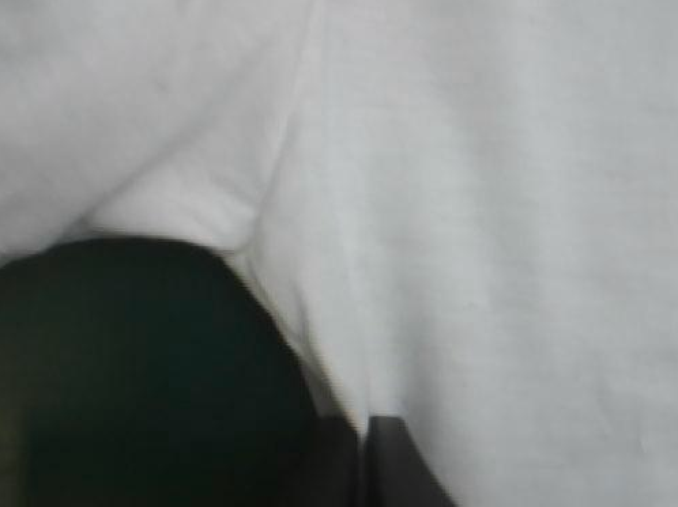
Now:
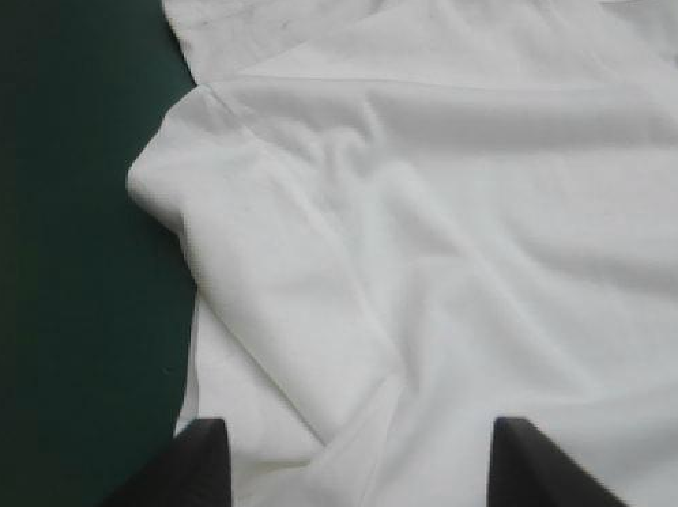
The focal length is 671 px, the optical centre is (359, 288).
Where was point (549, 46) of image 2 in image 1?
out of view
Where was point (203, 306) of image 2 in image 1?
out of view
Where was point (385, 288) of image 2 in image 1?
out of view
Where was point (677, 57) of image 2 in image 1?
out of view
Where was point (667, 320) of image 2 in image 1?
out of view
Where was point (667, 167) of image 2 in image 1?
out of view
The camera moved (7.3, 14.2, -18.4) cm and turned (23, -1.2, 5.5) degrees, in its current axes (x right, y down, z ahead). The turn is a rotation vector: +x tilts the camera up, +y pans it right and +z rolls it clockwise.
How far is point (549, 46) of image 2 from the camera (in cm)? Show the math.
In image 1: out of view, so can't triangulate
Depth by eye: about 31.2 cm
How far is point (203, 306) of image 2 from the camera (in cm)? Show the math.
In image 1: out of view, so can't triangulate
Depth by eye: about 25.9 cm
